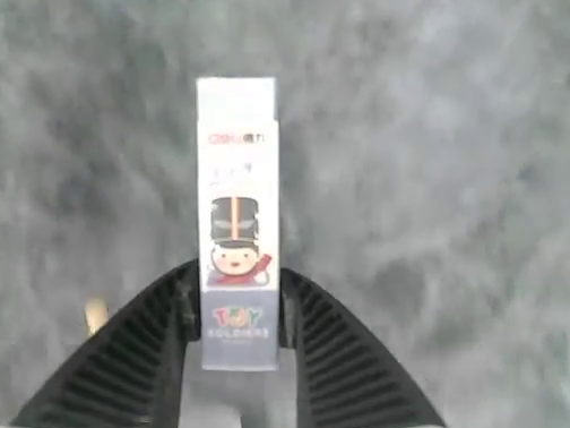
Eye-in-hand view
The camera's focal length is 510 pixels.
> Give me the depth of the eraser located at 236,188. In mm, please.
112
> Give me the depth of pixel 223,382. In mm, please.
139
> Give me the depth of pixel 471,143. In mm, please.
122
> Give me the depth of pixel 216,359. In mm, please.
120
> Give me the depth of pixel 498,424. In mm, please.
144
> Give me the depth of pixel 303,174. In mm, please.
123
